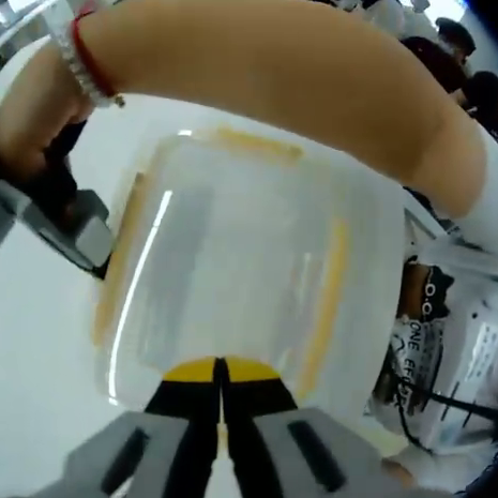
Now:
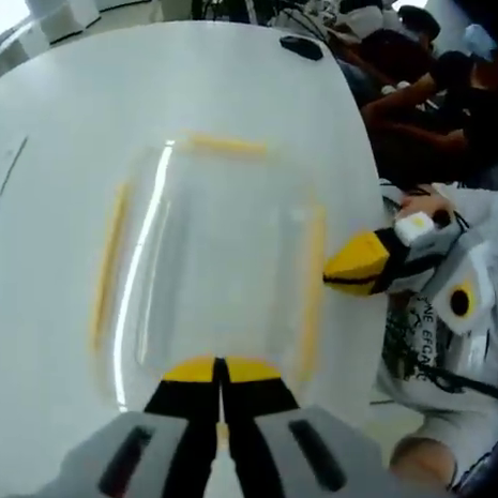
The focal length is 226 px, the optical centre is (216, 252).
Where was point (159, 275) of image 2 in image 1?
[168, 271]
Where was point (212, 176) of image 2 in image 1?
[231, 170]
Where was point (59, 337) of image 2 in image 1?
[63, 325]
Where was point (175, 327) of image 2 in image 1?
[181, 325]
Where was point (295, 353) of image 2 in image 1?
[299, 362]
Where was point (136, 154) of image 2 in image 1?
[153, 142]
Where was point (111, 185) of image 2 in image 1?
[125, 173]
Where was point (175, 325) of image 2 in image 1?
[181, 323]
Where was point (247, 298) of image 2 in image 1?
[258, 302]
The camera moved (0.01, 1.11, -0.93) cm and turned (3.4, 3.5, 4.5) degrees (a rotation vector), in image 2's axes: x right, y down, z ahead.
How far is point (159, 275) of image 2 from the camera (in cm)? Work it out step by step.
Same point in image 1: (168, 271)
Lens distortion: small
With the camera's turn undone = (168, 271) rotated by (-3.4, -3.5, -4.5) degrees = (155, 289)
Disparity in y = 289 - 275 = 14 px
Pixels from centre = 289 - 252 = 37 px
Depth = (focal length · move down - pixels from centre · move ahead) / disparity = (226 · 1.11 - 37 · (-0.93)) / 14 = (250.86 - (-34.41)) / 14 = 285.27 / 14 = 20.4 cm
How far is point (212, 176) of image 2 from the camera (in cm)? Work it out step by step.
Same point in image 1: (231, 170)
Lens distortion: small
With the camera's turn undone = (231, 170) rotated by (-3.4, -3.5, -4.5) degrees = (211, 185)
Disparity in y = 185 - 176 = 9 px, too small to triangulate
Estimated depth ≈ 23.1 cm
